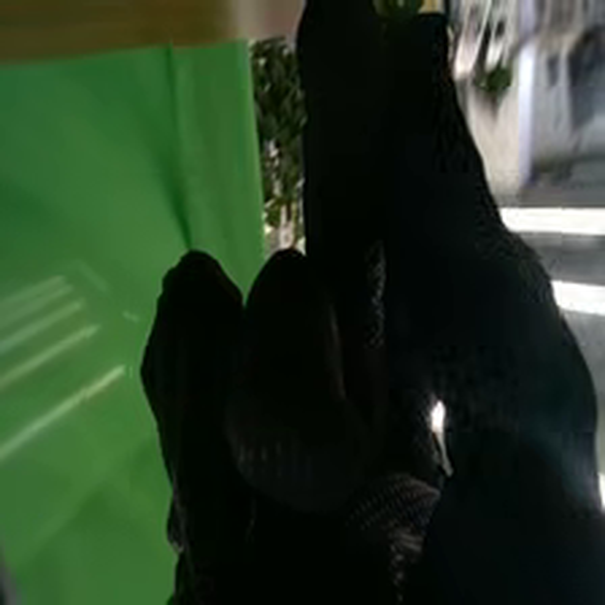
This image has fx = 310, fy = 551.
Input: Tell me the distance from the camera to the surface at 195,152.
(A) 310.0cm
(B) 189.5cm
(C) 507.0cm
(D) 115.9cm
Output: D
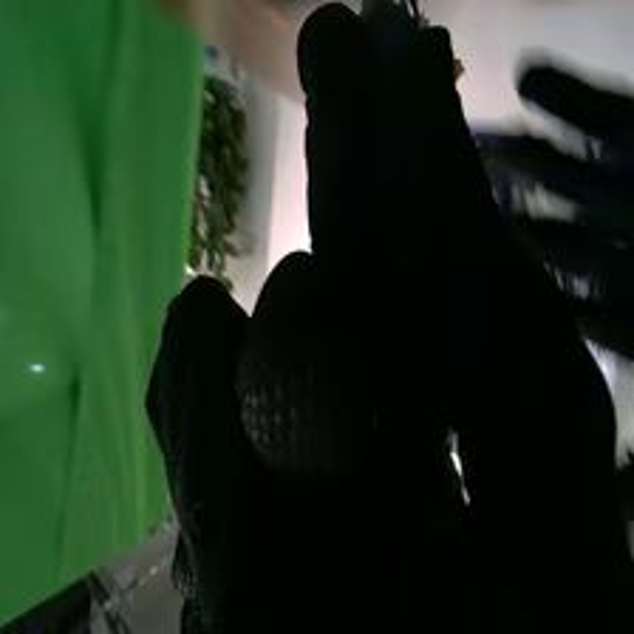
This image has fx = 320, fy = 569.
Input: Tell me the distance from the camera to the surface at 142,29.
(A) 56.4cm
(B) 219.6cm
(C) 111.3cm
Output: C
